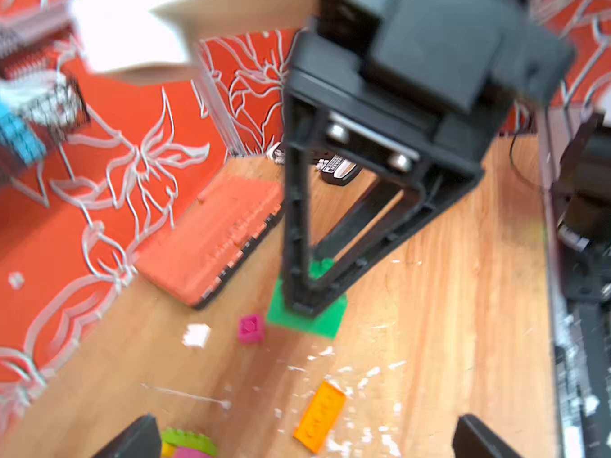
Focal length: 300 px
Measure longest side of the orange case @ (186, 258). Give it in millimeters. around 262 millimeters
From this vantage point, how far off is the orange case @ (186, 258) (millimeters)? Roughly 516 millimeters.
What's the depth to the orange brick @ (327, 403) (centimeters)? Roughly 34.7 centimeters.
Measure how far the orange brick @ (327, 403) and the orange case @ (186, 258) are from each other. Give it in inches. Around 12.7 inches, point to point.
